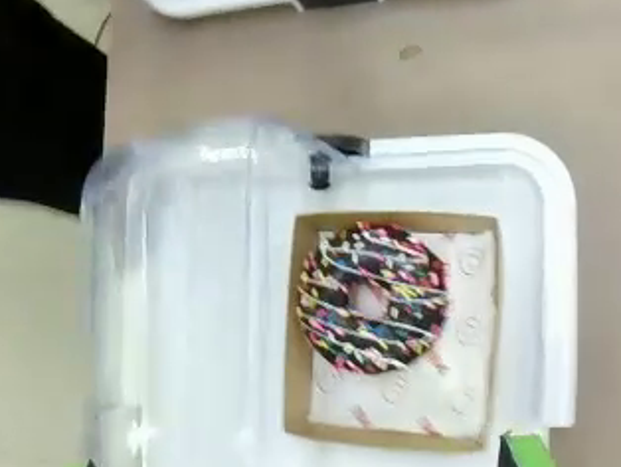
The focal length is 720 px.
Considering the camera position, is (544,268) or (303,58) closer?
(544,268)

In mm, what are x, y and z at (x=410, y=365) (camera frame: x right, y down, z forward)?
(62, 80, 431)

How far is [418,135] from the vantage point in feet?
1.54

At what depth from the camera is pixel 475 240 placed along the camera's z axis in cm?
43.1

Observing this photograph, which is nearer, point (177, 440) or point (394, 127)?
point (177, 440)

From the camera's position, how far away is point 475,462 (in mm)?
434

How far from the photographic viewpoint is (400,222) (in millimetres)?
437

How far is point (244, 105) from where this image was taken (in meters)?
0.51

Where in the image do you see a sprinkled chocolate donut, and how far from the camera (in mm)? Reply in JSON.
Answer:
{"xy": [372, 299], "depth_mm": 435}

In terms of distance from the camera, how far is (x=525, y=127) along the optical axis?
0.45 m

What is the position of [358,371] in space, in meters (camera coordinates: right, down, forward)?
(0.030, 0.085, 0.436)

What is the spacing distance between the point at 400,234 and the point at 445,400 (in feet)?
0.36

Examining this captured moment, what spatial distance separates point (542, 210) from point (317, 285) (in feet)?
0.48

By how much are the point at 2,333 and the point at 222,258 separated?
5.141ft

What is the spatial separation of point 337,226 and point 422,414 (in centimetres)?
13.1

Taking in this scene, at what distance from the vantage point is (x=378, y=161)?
0.45 m

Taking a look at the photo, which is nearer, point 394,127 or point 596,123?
point 596,123

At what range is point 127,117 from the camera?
21.08 inches
